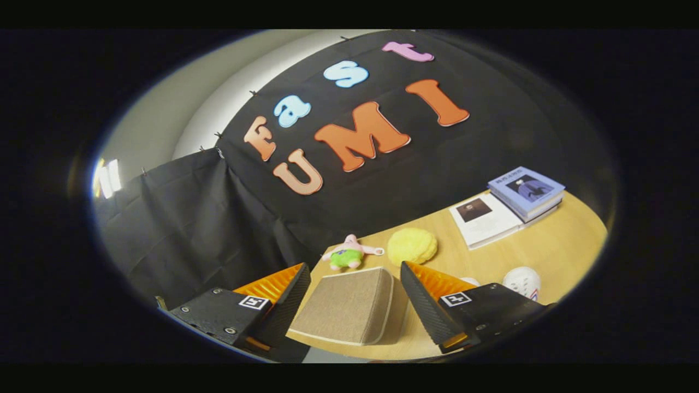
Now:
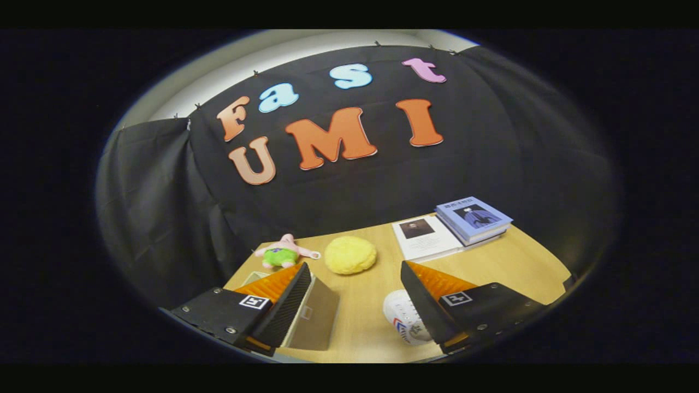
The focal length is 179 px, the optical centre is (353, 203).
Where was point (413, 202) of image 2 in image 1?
[464, 182]
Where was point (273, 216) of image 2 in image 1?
[335, 220]
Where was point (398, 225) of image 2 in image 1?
[455, 208]
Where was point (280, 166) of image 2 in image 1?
[325, 173]
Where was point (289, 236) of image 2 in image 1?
[352, 236]
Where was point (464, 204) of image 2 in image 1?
[515, 176]
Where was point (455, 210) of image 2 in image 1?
[508, 185]
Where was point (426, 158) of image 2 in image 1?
[461, 135]
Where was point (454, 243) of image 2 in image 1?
[513, 220]
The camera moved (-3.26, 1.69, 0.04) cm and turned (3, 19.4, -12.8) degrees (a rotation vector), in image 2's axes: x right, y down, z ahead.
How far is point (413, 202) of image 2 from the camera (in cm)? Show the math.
Same point in image 1: (464, 182)
Lens distortion: too large to triangulate
Estimated depth ~ 81.5 cm
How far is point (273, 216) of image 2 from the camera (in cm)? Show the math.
Same point in image 1: (335, 220)
Lens distortion: small
With the camera's turn undone = (335, 220) rotated by (-3, -19.4, 12.8) degrees = (264, 220)
Shift in x = 264 - 273 = -9 px, too small to triangulate
Estimated depth ~ 89.9 cm
